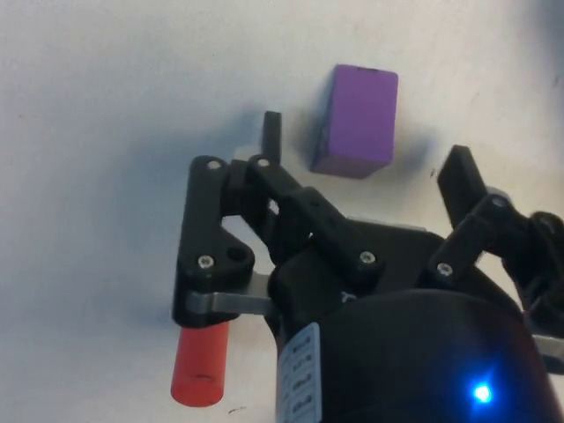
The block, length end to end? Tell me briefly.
My estimate is 53 millimetres.
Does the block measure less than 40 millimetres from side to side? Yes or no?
yes
